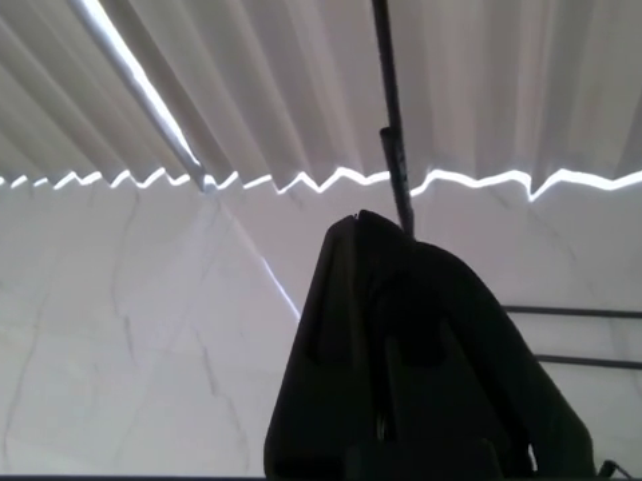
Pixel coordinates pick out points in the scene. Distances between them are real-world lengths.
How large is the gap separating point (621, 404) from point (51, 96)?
2.16 meters

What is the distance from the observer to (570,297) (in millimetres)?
1234

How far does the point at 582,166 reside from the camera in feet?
4.58

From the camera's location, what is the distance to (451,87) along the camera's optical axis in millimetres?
1272

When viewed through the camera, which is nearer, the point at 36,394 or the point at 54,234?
the point at 36,394

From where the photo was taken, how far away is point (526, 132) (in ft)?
4.37

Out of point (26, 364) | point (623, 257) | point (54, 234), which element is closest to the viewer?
point (623, 257)

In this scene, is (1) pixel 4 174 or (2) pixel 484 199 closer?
(2) pixel 484 199

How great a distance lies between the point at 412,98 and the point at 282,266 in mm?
712

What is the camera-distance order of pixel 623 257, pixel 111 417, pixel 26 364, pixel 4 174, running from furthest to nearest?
pixel 4 174, pixel 26 364, pixel 111 417, pixel 623 257

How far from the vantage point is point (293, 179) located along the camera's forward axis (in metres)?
1.75

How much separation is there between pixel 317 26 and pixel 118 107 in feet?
2.98

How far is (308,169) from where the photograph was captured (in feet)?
5.48

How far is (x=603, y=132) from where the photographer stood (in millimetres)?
1271

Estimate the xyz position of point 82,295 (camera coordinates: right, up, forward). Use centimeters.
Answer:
(-96.3, -22.5, 174.7)

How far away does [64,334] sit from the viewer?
1.66 metres

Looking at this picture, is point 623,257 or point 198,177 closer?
point 623,257

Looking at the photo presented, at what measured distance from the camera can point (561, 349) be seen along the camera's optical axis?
116.3 centimetres

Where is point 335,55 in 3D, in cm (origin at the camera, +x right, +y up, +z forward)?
(4.1, 53.7, 126.2)

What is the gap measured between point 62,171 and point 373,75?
1710 millimetres

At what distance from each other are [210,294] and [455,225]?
0.90 meters

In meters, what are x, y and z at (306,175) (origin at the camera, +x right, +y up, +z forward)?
(-0.054, 0.253, 1.713)

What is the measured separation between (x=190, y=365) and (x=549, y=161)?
1343mm
